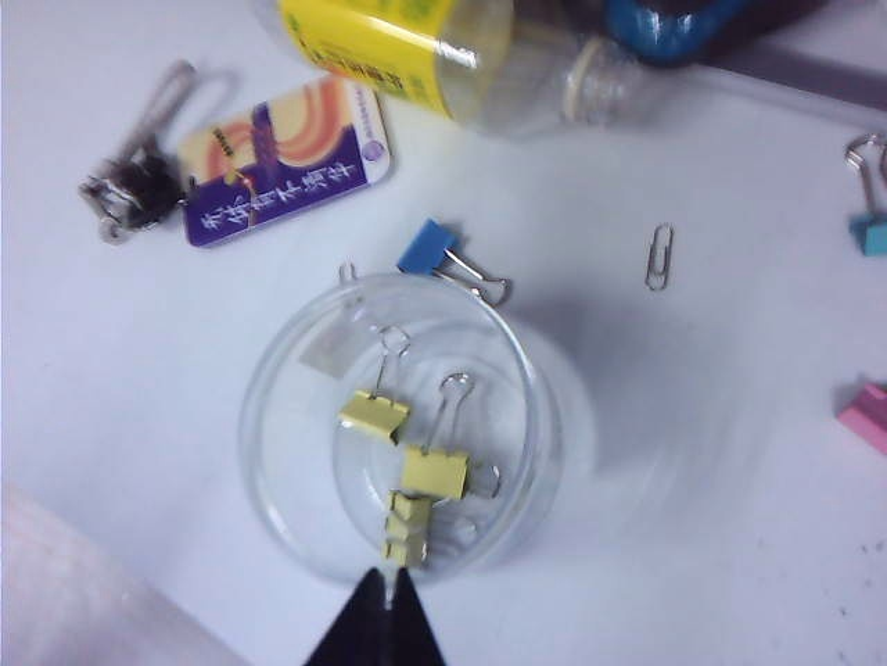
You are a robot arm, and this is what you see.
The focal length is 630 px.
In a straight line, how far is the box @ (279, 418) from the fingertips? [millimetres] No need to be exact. 195 mm.
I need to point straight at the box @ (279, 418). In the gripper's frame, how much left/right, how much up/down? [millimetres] Left by 71 mm, down by 97 mm.
